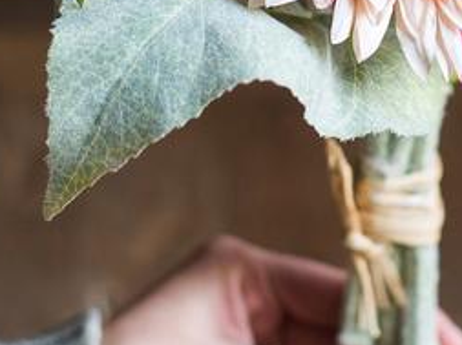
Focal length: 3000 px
the raffia tie camera depth (m): 0.88
range to the surface at (210,324) (m): 0.95
extra depth of the surface at (263,325) over the surface at (400,99) (m): 0.17
Distance (the surface at (263,325), the raffia tie near (382,227)) (m): 0.12
